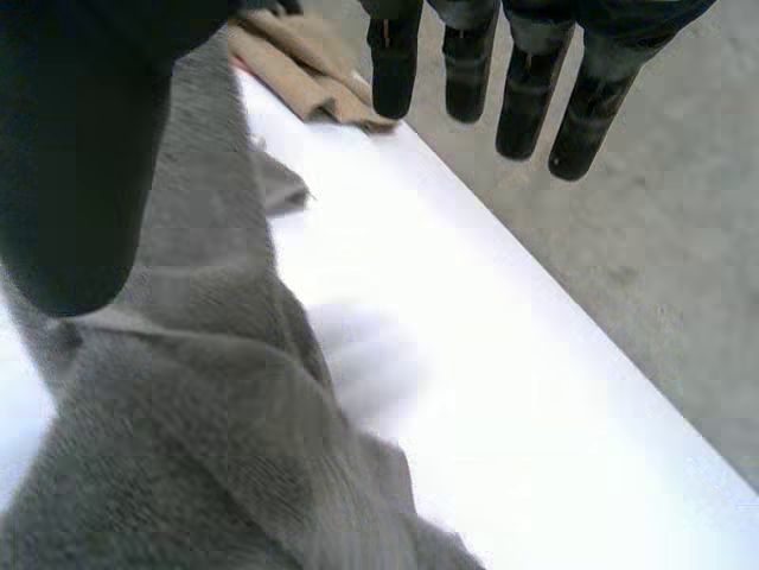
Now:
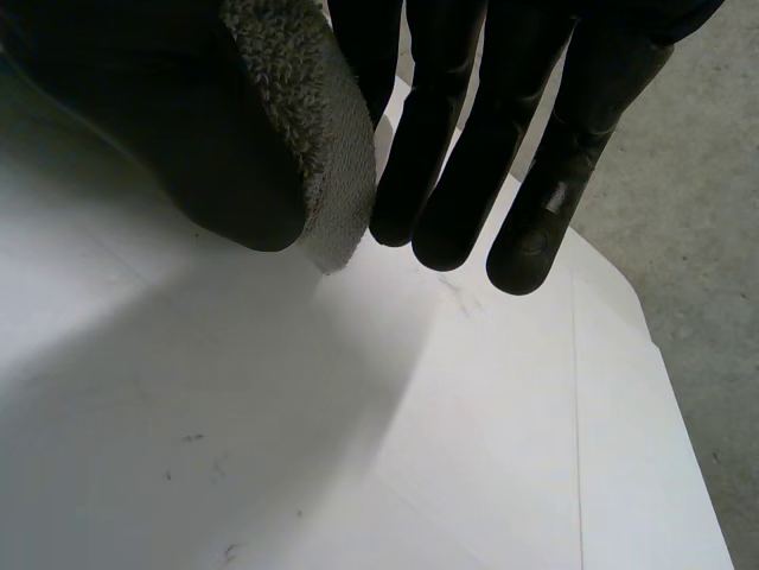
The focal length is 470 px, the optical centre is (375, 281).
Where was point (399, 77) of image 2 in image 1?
[589, 316]
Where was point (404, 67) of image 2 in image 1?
[597, 308]
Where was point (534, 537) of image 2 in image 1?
out of view
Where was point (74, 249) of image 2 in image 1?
out of view
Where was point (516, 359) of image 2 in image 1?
out of view
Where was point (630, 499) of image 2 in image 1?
out of view
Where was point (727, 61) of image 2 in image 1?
out of view
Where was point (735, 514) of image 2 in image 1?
out of view
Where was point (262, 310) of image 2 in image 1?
out of view
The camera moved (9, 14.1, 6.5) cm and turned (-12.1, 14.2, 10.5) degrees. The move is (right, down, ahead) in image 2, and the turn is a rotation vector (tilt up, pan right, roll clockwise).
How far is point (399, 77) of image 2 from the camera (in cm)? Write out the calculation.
Match in image 1: (589, 316)
Lens distortion: small
Without the rotation = (589, 316) rotated by (12.1, -14.2, -10.5) degrees = (456, 190)
Disparity in y = 190 - 77 = 113 px
Pixels from centre = 190 - 281 = -91 px
Depth = (focal length · move down - pixels from centre · move ahead) / disparity = (470 · 14.1 - (-91) · 6.5) / 113 = (6627 - (-591.5)) / 113 = 7218.5 / 113 = 63.9 cm
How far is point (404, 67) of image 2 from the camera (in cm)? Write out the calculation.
Match in image 1: (597, 308)
Lens distortion: small
Without the rotation = (597, 308) rotated by (12.1, -14.2, -10.5) degrees = (462, 182)
Disparity in y = 182 - 67 = 115 px
Pixels from centre = 182 - 281 = -99 px
Depth = (focal length · move down - pixels from centre · move ahead) / disparity = (470 · 14.1 - (-99) · 6.5) / 115 = (6627 - (-643.5)) / 115 = 7270.5 / 115 = 63.2 cm
